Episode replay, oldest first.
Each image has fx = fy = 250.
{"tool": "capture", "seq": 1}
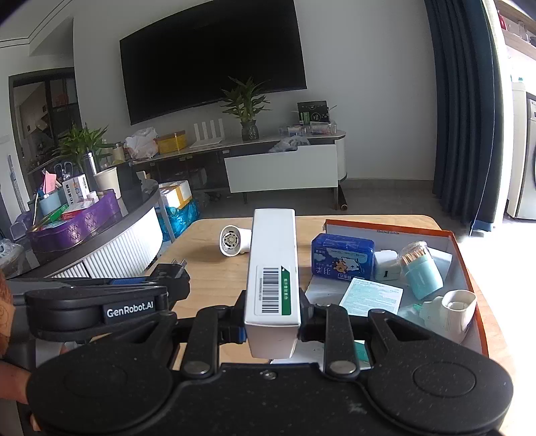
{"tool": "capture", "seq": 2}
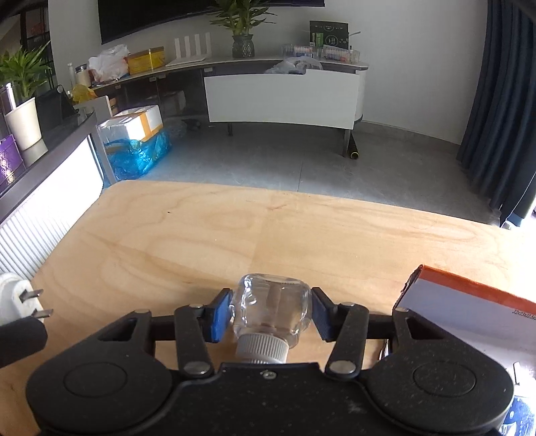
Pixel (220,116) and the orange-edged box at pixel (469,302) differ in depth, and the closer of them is the orange-edged box at pixel (469,302).
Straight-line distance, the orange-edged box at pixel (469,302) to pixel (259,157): 1052 millimetres.
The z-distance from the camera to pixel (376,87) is 1072 millimetres.
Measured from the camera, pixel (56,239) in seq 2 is 367 millimetres away.
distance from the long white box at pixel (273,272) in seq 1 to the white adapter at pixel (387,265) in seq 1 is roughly 272 millimetres
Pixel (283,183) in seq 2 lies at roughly 931 millimetres from the camera.
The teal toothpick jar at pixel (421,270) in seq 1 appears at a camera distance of 271 millimetres.
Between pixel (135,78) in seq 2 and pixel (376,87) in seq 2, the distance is 1247 millimetres.
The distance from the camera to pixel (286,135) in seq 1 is 1373 millimetres.
